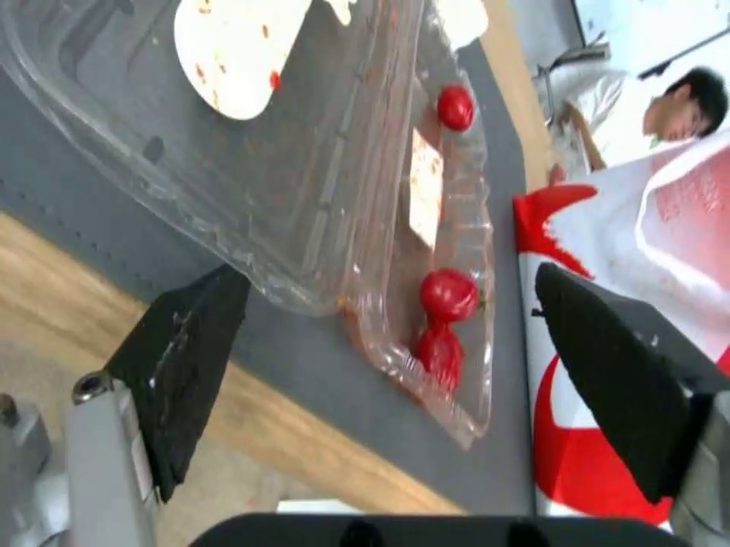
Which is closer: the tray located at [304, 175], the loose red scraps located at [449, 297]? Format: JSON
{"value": "tray"}

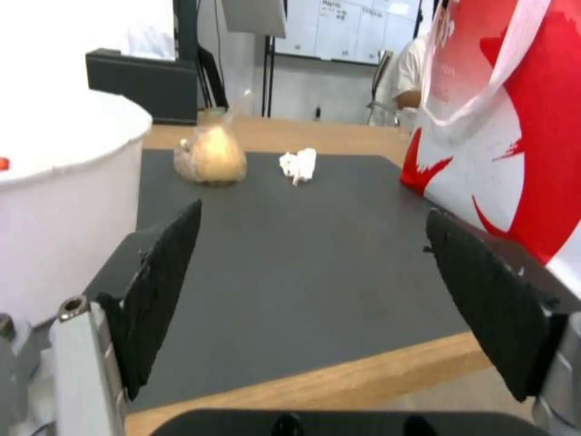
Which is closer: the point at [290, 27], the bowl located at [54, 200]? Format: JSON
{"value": "bowl located at [54, 200]"}

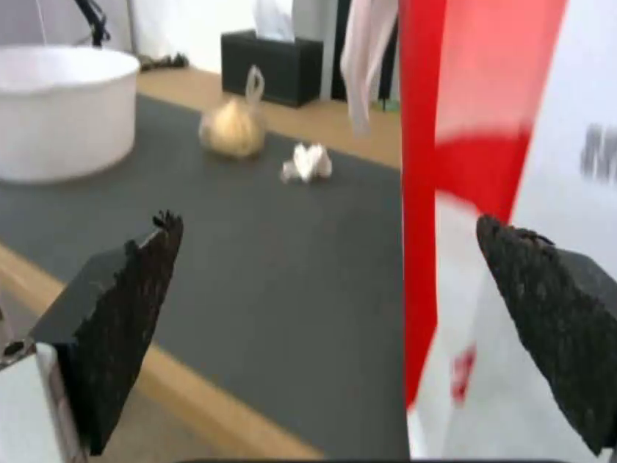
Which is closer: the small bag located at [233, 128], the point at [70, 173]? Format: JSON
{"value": "point at [70, 173]"}

